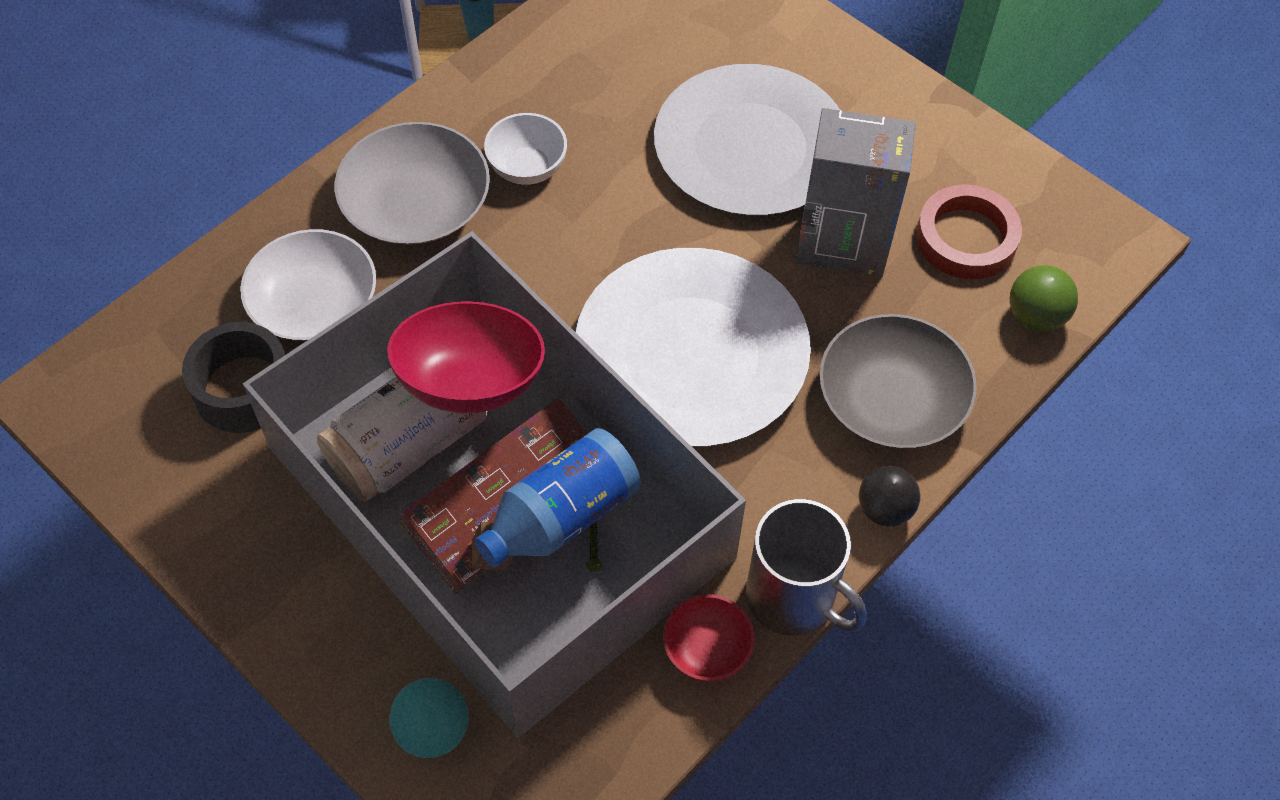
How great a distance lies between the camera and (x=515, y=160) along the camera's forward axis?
5.298ft

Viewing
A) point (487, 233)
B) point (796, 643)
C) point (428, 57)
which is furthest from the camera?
point (428, 57)

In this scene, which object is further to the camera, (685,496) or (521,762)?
(685,496)

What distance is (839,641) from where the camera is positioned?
2073 millimetres

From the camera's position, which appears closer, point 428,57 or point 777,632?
point 777,632

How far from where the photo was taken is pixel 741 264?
1528 millimetres

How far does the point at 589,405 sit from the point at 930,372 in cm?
34.2

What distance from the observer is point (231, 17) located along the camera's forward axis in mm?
2660

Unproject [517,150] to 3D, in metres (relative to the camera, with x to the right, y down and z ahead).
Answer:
(-0.133, -0.271, 1.622)

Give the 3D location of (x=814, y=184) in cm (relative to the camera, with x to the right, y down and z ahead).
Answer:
(16.9, -20.8, 144.1)

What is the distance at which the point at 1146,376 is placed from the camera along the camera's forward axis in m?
2.30

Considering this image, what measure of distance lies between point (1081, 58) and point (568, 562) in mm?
1588

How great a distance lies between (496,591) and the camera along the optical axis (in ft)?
4.46

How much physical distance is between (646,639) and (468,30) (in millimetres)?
1554

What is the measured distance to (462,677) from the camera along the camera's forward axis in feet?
4.33

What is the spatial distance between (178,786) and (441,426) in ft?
2.85

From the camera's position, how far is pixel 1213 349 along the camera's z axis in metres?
2.33
